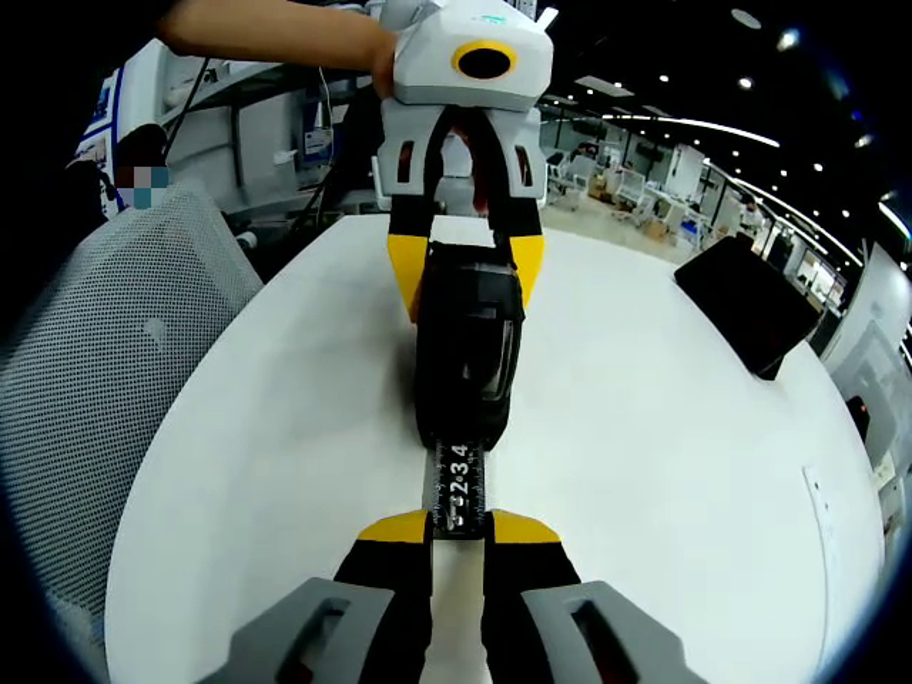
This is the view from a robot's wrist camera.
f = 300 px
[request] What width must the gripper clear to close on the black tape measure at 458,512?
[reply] around 0.8in
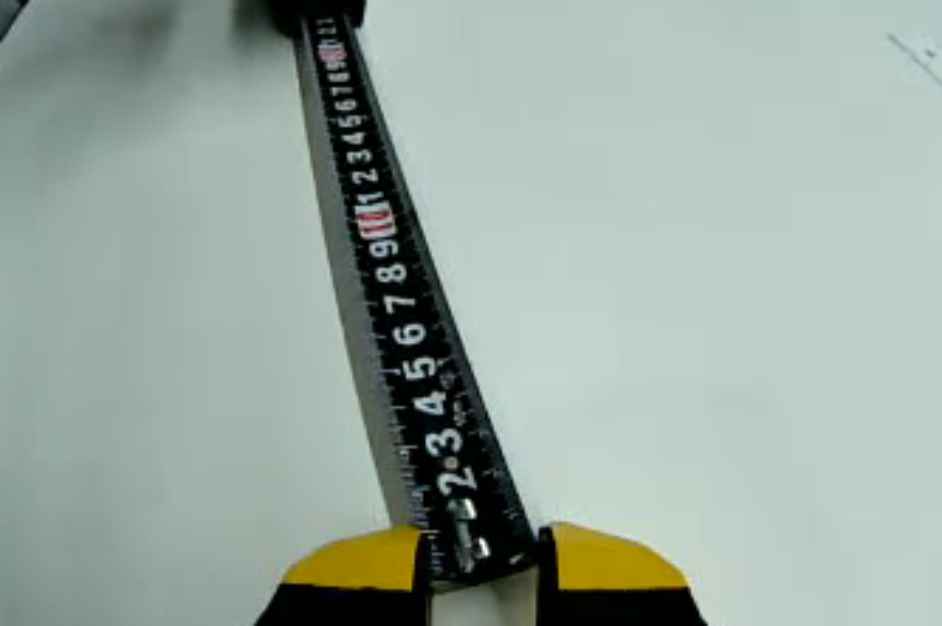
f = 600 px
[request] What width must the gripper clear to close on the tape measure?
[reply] around 1.0in
